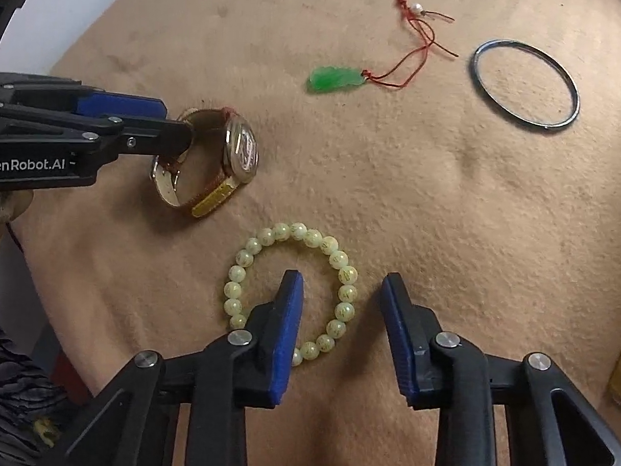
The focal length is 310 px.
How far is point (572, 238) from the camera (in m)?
0.114
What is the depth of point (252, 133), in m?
0.154
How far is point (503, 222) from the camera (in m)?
0.123
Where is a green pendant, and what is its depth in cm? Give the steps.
Location: (335, 78)
Edge pixels: (308, 83), (361, 72)
Apparent span = √((361 − 308)² + (83 − 72)²) = 54 px
Real span ≈ 3.0 cm
Depth = focal length × real span ÷ apparent span = 310 × 3.0 ÷ 54 = 17.2 cm
